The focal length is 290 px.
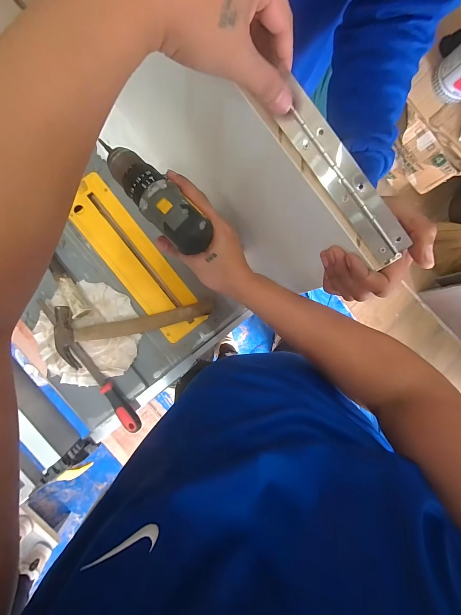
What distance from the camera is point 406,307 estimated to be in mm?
1526

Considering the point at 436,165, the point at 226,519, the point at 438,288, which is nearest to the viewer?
the point at 226,519

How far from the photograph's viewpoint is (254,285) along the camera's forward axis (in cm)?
39.6

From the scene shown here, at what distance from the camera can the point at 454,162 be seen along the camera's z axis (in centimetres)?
116.6

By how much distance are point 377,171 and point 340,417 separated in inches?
10.98

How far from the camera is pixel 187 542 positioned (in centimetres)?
18.8

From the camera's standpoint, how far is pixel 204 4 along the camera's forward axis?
178mm

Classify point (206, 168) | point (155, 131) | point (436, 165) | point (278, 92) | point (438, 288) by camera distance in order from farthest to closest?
1. point (438, 288)
2. point (436, 165)
3. point (155, 131)
4. point (206, 168)
5. point (278, 92)

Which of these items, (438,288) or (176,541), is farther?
(438,288)

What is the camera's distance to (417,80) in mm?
1110

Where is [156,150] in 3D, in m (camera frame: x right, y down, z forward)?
(-0.142, -0.302, 0.556)

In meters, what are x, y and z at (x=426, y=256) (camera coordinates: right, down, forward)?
(0.171, -0.044, 0.252)

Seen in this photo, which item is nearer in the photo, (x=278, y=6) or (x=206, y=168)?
(x=278, y=6)

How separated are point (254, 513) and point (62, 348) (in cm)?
45.2

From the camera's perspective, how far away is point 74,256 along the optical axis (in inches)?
21.80

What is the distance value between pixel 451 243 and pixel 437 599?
5.430ft

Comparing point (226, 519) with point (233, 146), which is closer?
point (226, 519)

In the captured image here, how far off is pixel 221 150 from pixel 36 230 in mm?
259

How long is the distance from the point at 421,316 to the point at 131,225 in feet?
5.005

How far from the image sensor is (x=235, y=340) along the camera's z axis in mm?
1446

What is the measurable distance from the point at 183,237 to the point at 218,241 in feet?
0.180

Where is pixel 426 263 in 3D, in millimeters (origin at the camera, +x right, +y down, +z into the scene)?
(171, -39, 252)

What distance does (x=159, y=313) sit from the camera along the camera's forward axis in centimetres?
56.8
